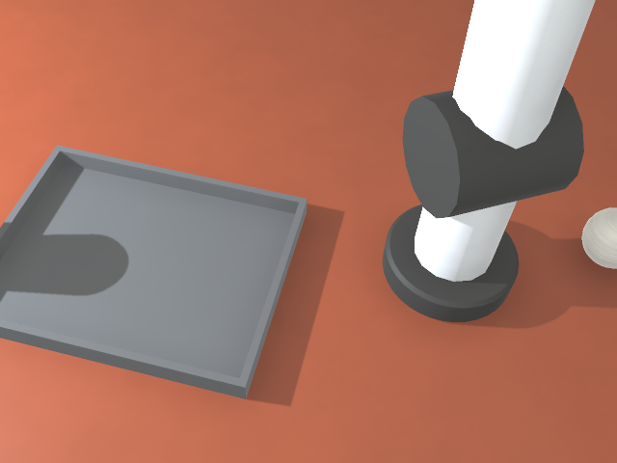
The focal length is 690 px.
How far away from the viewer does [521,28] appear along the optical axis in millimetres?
484

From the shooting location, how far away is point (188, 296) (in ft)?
2.361

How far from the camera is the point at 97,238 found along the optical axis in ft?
2.498

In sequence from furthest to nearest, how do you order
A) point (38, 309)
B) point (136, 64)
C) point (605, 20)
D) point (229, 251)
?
point (605, 20) → point (136, 64) → point (229, 251) → point (38, 309)

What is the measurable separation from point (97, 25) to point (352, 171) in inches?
17.95

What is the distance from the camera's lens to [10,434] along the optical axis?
0.622 meters

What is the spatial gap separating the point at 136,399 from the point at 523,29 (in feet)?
1.518

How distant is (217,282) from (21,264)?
209mm

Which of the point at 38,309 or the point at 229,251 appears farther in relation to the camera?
the point at 229,251

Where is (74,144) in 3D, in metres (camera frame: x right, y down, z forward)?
(-0.289, -0.108, 0.855)

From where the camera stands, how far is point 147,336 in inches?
27.09

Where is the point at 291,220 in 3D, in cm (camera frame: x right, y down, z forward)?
(-1.9, -1.3, 79.1)

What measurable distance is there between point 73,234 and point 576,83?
2.318ft

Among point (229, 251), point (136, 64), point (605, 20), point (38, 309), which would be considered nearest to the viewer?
point (38, 309)

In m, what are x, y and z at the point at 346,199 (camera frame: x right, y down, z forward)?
(0.045, -0.038, 0.819)

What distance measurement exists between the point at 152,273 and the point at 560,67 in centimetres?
44.9

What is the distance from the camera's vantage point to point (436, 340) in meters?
0.704

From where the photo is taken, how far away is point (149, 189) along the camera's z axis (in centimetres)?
81.0

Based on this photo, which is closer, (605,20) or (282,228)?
(282,228)

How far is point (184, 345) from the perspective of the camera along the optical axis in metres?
0.683

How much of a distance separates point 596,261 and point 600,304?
1.85 inches

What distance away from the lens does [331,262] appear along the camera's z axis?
2.492ft

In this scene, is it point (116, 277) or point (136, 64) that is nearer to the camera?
point (116, 277)
